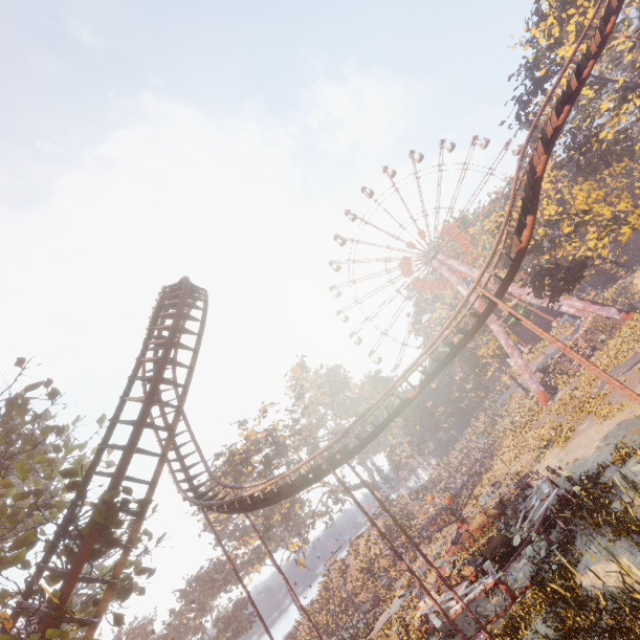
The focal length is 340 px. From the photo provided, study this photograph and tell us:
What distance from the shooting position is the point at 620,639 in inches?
389

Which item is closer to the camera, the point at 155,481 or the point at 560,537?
the point at 155,481

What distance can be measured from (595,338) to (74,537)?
191 feet

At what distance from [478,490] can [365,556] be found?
17969mm

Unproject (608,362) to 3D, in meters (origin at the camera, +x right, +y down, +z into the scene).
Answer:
(32.10, 4.77, 37.88)

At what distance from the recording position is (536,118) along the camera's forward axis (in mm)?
17047

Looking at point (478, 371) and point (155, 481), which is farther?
point (478, 371)

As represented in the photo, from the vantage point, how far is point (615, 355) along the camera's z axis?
3782 centimetres

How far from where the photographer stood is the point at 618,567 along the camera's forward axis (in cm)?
1191

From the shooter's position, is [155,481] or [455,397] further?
[455,397]

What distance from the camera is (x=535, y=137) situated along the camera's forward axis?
45068 millimetres

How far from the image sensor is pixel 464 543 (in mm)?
24124

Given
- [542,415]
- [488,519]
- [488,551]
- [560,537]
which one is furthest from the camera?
[542,415]

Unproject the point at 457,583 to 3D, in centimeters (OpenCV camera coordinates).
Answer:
(804, 1548, 1992)

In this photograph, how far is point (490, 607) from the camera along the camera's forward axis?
56.3ft

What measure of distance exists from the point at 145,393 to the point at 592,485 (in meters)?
27.0

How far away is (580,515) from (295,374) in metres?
56.6

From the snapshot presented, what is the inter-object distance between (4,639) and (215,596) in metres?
67.8

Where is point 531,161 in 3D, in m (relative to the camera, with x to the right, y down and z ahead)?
(9.93, -7.43, 15.83)

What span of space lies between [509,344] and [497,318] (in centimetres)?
451

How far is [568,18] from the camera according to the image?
3842 cm

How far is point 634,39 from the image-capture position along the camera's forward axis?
21459 mm

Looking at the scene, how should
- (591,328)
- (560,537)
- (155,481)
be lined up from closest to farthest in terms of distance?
(155,481), (560,537), (591,328)
